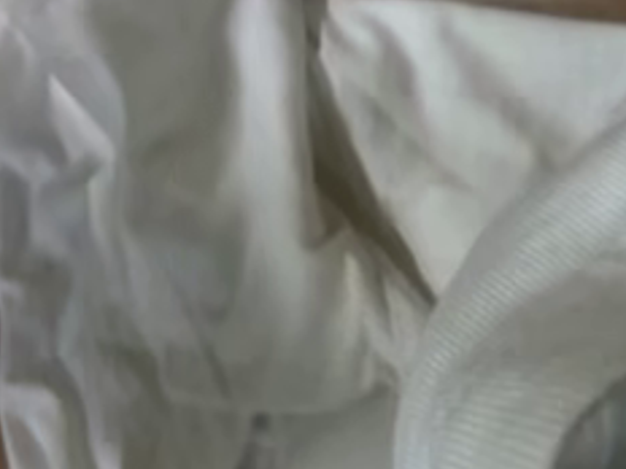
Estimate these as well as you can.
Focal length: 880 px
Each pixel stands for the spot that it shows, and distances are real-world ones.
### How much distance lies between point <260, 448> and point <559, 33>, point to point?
175 mm.

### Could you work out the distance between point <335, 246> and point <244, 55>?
67 mm.

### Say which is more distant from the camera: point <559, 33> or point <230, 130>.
Point <230, 130>.

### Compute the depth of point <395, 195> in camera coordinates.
270 mm.

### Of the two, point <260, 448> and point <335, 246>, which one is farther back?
Point <260, 448>.

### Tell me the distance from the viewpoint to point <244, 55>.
279 mm.

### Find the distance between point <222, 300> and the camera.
281 mm.

